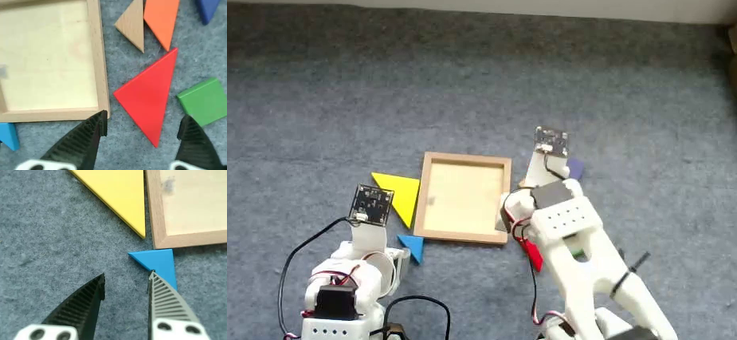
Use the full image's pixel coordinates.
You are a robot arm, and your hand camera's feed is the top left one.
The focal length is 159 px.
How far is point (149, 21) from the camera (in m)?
0.129
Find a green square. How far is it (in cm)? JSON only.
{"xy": [204, 101], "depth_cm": 13.7}
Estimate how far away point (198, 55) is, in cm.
13.8
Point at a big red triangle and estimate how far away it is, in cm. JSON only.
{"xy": [148, 95], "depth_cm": 14.2}
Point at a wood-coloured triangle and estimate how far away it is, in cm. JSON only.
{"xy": [133, 22], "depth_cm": 13.0}
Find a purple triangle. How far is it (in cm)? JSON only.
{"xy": [207, 6], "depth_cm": 12.0}
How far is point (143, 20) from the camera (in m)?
0.136
